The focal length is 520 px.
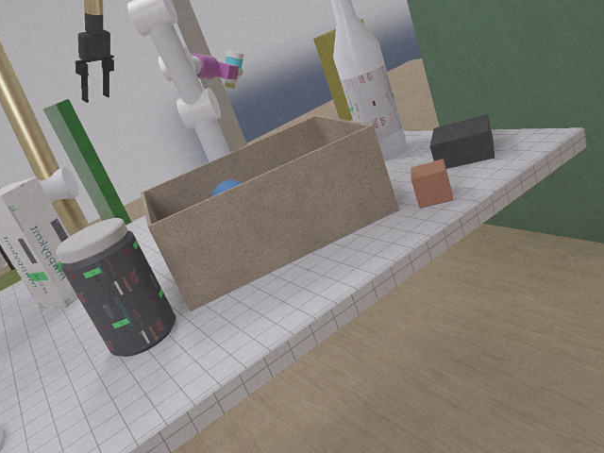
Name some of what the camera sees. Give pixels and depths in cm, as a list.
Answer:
- cube (431, 183): 66.4 cm
- box (30, 239): 75.7 cm
- jar (117, 287): 55.4 cm

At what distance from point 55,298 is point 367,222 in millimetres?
497

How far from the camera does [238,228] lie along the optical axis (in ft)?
2.074

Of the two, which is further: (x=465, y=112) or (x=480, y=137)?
(x=465, y=112)

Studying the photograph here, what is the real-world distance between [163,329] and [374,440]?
1.029 metres

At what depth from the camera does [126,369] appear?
0.566 m

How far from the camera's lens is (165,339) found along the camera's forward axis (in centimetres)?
59.8

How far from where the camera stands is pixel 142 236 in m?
0.997

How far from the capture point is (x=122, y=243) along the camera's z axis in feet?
1.831

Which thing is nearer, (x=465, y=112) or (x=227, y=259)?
(x=227, y=259)

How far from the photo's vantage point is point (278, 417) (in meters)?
1.645

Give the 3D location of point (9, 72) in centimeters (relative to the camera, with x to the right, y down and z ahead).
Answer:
(-48.1, -25.4, 84.2)

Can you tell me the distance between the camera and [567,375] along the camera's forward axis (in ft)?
4.685

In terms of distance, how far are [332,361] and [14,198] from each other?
50.65 inches

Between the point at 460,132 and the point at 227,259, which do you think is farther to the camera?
the point at 460,132

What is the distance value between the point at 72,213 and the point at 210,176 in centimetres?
28.1

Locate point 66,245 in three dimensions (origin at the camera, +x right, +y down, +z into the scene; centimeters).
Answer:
(-25.7, 2.1, 56.0)

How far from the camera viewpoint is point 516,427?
133.4cm
